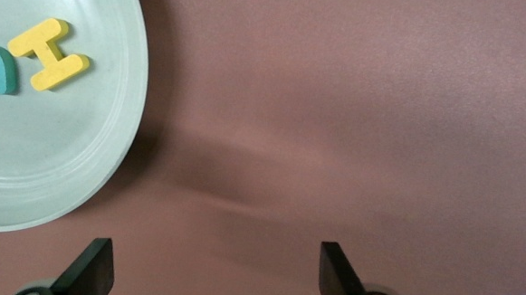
Q1. Would a 80 mm advance of the TCP along its approach vector fall short of the pale green plate located at <30, 153>? True or false?
A1. False

Q2. distance left right from fingers to the pale green plate located at <30, 153>? [mm] Answer in a sentence.
A2. I need to move sideways to line up with the pale green plate located at <30, 153>, and the move is 113 mm to the left.

Q3. vertical distance from gripper axis to the pale green plate located at <30, 153> (end-effector frame)? [mm] Answer in a sentence.
A3. For the arm to point straight at the pale green plate located at <30, 153>, its up/down shift in the gripper's own frame is 42 mm up.

